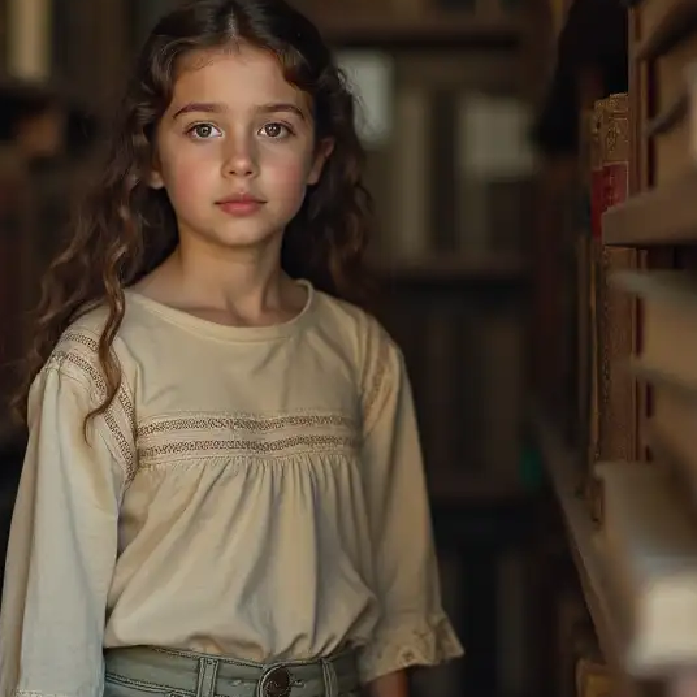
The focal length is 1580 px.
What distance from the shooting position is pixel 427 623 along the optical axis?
5.49 ft

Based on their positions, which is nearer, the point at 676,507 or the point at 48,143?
the point at 676,507

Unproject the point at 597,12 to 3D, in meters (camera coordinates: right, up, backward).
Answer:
(0.23, 0.31, -1.49)

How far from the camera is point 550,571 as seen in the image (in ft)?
7.54

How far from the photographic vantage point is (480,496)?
2960mm

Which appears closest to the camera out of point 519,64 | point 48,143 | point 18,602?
point 18,602

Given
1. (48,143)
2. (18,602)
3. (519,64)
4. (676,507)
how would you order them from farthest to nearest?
(519,64) → (48,143) → (18,602) → (676,507)

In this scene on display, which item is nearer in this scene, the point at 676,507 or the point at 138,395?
the point at 676,507

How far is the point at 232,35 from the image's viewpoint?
158 cm

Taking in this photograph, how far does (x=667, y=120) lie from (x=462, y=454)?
209 cm

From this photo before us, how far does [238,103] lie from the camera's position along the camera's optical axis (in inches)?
60.8

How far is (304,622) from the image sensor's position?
1.47 m

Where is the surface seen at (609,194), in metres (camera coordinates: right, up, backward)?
(0.23, 0.13, -1.39)

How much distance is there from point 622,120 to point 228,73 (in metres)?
0.41

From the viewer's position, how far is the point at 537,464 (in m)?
2.45

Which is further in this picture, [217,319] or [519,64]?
[519,64]

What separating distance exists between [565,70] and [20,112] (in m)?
1.03

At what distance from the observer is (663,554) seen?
781mm

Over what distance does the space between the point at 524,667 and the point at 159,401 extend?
165 cm

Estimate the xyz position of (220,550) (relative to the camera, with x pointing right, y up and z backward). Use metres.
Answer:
(-0.12, -0.19, -1.46)

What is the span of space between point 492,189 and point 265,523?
159 centimetres

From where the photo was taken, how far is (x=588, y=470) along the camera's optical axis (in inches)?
60.0

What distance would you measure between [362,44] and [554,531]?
118cm
